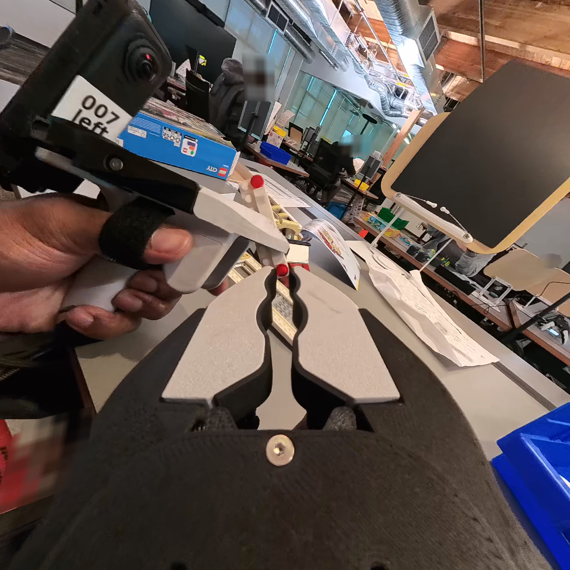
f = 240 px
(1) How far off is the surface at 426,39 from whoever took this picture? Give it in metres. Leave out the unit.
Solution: 3.351
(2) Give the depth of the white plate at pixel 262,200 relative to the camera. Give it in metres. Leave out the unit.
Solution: 0.147
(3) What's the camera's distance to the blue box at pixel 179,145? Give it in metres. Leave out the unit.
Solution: 0.485
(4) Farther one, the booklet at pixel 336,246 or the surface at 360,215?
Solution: surface at 360,215
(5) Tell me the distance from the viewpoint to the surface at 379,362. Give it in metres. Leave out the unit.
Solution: 0.073
